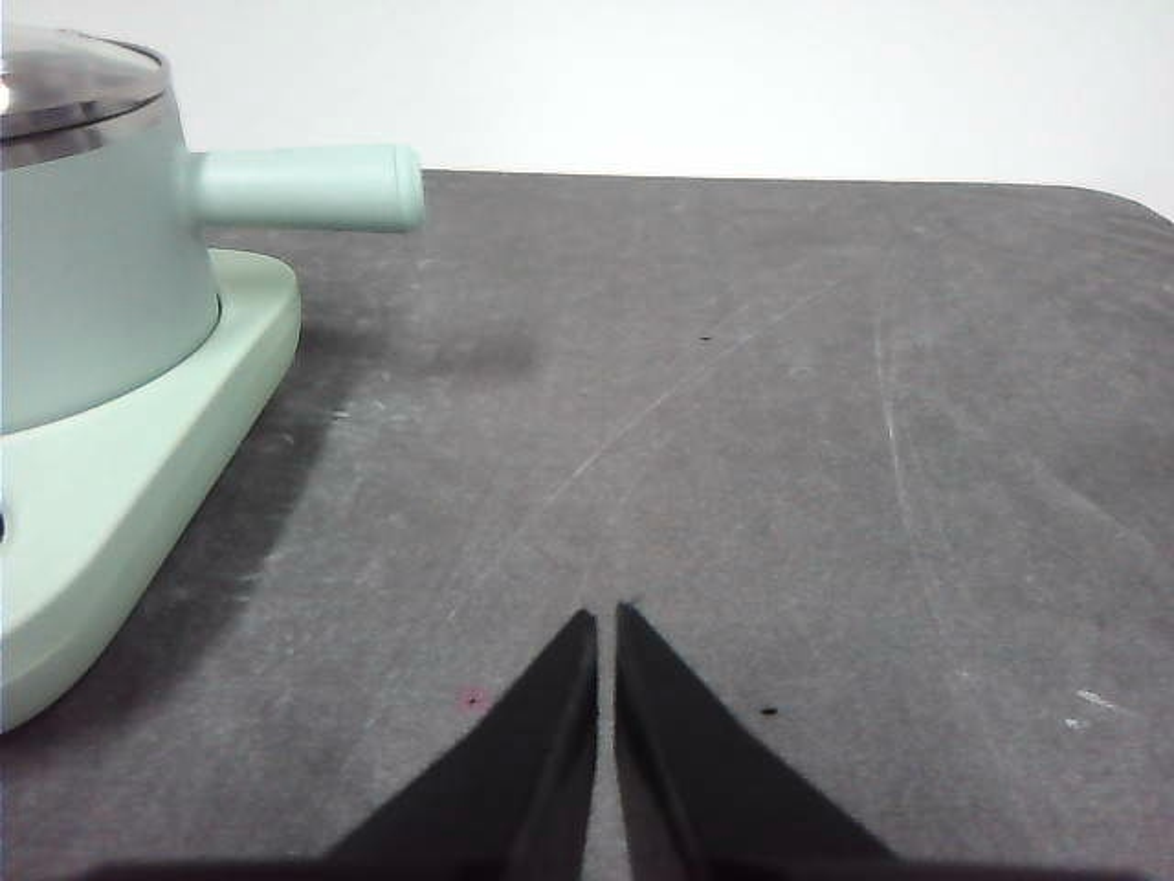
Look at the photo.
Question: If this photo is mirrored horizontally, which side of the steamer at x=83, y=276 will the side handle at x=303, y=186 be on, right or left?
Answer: left

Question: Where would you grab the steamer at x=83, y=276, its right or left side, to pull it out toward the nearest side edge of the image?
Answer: left

